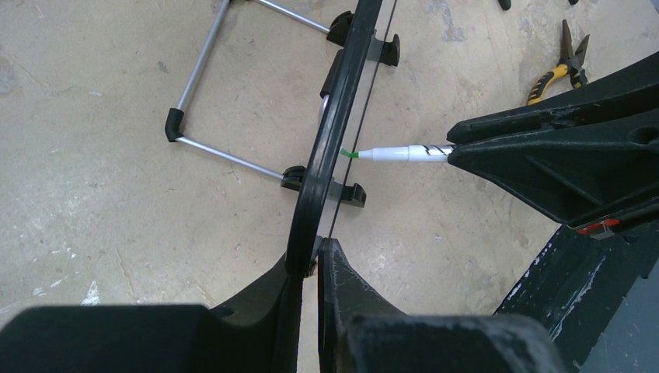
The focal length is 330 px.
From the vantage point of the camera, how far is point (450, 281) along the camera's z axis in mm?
323

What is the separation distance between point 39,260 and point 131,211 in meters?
0.065

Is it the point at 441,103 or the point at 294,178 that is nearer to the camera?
the point at 294,178

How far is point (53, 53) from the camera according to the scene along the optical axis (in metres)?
0.251

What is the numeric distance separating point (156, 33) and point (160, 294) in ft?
0.692

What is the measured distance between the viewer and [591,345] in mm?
355

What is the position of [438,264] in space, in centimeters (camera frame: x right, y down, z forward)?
(10.0, 7.3, 32.2)

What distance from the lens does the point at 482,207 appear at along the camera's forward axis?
348 mm

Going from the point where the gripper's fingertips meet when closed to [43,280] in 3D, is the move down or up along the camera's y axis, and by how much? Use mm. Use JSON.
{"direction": "down", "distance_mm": 39}

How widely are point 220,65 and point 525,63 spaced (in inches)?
13.75

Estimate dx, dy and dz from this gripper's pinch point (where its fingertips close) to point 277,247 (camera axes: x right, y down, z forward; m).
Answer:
(-0.040, 0.024, 0.131)

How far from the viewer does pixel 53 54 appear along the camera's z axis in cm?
25.1

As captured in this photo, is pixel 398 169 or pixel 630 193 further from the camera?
pixel 398 169

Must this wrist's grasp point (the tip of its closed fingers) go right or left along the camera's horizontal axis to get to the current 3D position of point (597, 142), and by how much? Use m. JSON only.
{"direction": "right", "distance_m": 0.126}

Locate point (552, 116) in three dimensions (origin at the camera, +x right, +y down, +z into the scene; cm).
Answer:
(11.0, -3.7, 16.8)

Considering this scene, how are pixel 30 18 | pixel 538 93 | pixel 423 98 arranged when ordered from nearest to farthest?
pixel 30 18 < pixel 423 98 < pixel 538 93

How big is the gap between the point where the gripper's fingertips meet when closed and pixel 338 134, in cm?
6.1

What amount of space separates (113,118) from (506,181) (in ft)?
0.923

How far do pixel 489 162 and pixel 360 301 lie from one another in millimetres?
131

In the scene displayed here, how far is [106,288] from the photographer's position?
23.8 cm

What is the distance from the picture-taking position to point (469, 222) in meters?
0.340

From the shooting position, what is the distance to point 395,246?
1.021ft

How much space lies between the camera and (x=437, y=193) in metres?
0.334

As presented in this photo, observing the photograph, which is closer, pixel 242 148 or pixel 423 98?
pixel 242 148

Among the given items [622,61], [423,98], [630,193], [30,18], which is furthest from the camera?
[622,61]

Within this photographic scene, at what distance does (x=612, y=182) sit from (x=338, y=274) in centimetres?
15.6

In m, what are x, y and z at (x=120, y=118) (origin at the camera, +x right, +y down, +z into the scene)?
(-0.167, -0.055, 0.258)
